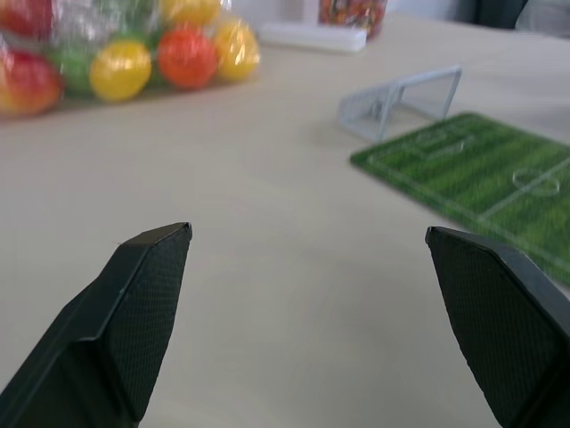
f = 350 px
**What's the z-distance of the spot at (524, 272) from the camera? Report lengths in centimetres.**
6.7 centimetres

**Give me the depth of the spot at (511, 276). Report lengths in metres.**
0.067 metres

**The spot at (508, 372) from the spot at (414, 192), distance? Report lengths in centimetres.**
21.5 centimetres

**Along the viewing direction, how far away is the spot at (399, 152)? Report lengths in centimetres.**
31.5 centimetres

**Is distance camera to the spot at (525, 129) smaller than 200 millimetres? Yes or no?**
no

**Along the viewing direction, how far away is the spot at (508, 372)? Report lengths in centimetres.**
6.6 centimetres

